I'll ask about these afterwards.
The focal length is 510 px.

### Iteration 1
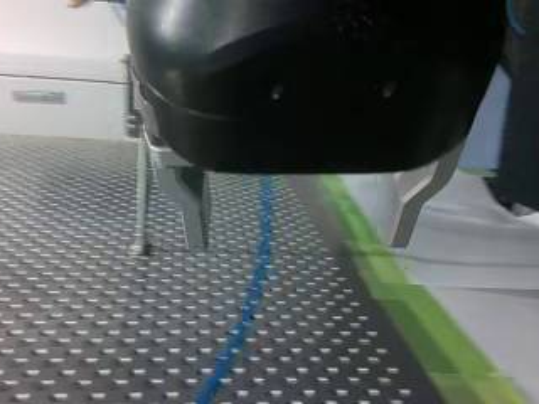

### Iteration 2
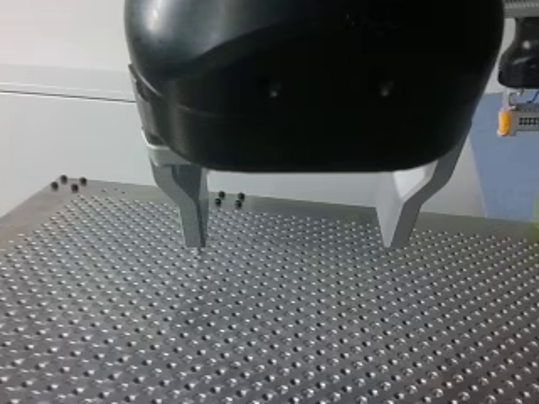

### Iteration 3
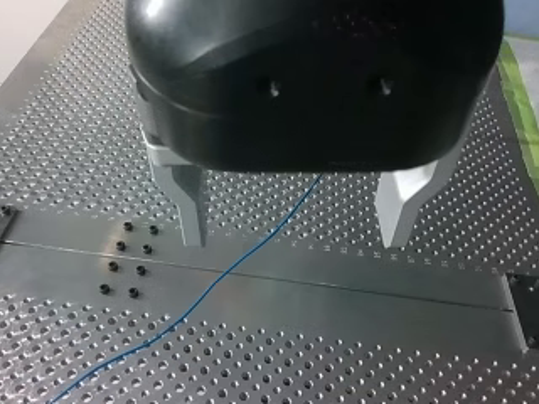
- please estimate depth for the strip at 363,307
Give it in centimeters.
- Roughly 55.7 cm from the viewpoint.
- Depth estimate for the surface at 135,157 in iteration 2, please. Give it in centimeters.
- 126.6 cm, roughly.
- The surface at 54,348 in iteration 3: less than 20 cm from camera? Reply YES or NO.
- NO.
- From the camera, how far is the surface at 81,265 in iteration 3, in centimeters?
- Roughly 55.2 cm from the viewpoint.
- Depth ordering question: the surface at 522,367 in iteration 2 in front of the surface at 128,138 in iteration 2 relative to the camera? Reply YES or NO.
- YES.
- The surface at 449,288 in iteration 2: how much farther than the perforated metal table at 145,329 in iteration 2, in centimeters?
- The surface at 449,288 in iteration 2 sits 10.3 cm further back.
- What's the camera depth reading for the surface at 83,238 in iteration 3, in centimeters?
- Estimated at 57.9 cm.
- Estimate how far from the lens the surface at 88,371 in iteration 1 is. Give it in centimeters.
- About 29.7 cm.
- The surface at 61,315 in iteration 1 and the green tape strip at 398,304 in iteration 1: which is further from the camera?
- Farther: the green tape strip at 398,304 in iteration 1
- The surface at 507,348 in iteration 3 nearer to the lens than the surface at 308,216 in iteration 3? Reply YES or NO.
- YES.
